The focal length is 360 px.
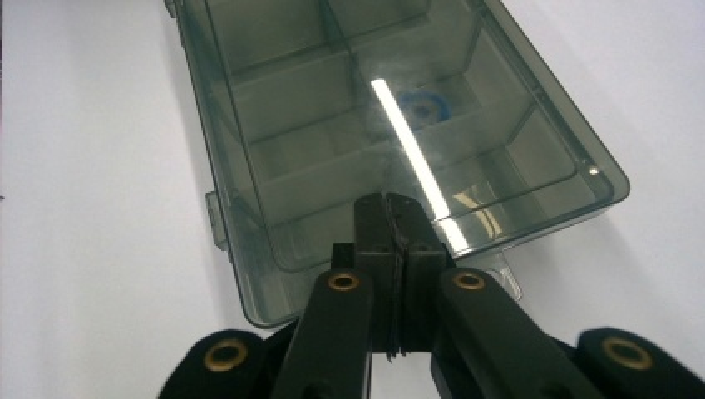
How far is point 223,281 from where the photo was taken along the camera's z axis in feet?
0.54

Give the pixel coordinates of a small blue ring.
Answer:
(423, 107)

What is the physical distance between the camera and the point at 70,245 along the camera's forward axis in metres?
0.17

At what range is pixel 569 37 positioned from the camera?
0.20 meters

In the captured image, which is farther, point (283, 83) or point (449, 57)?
point (449, 57)

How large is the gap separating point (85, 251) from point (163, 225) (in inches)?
1.52

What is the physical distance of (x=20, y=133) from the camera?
7.87 inches

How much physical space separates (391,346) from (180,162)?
155mm

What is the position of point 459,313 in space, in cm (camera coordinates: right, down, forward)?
(1.8, 1.9, 6.1)

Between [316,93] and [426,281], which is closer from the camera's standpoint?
[426,281]

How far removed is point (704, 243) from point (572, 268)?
0.194 ft

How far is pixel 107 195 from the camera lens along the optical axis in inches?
7.20

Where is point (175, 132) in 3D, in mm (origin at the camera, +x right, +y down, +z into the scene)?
(-96, -36, 195)

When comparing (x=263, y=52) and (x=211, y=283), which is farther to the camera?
(x=263, y=52)

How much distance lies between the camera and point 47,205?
0.599 feet

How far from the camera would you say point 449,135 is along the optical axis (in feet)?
0.49

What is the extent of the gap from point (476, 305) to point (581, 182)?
0.09m

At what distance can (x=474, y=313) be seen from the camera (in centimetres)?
6.1

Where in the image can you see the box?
(331, 157)
